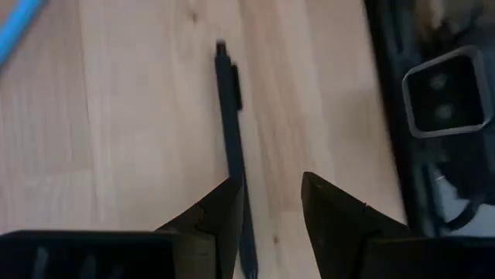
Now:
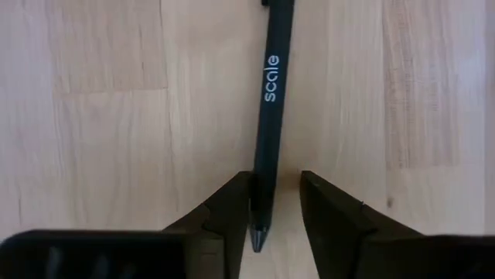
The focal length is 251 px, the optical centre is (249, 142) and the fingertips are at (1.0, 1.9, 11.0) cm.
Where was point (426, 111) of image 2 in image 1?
[291, 171]
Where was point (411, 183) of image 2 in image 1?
[289, 222]
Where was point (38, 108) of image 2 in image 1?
out of view
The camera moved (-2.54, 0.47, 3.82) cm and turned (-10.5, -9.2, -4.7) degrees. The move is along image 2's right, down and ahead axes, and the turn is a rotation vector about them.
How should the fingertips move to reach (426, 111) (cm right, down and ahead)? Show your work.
Same point in image 1: (291, 171)
Lens distortion: small
Without the rotation = (291, 171) rotated by (10.5, 9.2, 4.7) degrees = (333, 130)
Shift in x = 333 - 426 = -93 px
Pixels from centre = 333 - 249 = 84 px
Depth = (focal length × move right - pixels from centre × move ahead) / shift = (251 × (-2.54) - 84 × 3.82) / (-93) = (-637.54 - 320.88) / (-93) = -958.42 / (-93) = 10.3 cm
Right of the camera = (x - centre x) × depth / focal length = (426 - 249) × 10.3 / 251 = 7.3 cm
Down from the camera = (y - centre y) × depth / focal length = (111 - 142) × 10.3 / 251 = -1.3 cm
From the fingertips = (right, down, depth) - fingertips = (7.3, -1.3, 10.3) - (1.0, 1.9, 11.0) = (6.3, -3.2, -0.7) cm
Between the fingers? no
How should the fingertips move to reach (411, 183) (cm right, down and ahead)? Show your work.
Same point in image 1: (289, 222)
Lens distortion: small
Without the rotation = (289, 222) rotated by (10.5, 9.2, 4.7) degrees = (324, 180)
Shift in x = 324 - 411 = -87 px
Pixels from centre = 324 - 249 = 75 px
Depth = (focal length × move right - pixels from centre × move ahead) / shift = (251 × (-2.54) - 75 × 3.82) / (-87) = (-637.54 - 286.5) / (-87) = -924.04 / (-87) = 10.6 cm
Right of the camera = (x - centre x) × depth / focal length = (411 - 249) × 10.6 / 251 = 6.8 cm
Down from the camera = (y - centre y) × depth / focal length = (183 - 142) × 10.6 / 251 = 1.7 cm
From the fingertips = (right, down, depth) - fingertips = (6.8, 1.7, 10.6) - (1.0, 1.9, 11.0) = (5.8, -0.2, -0.4) cm
Between the fingers? no
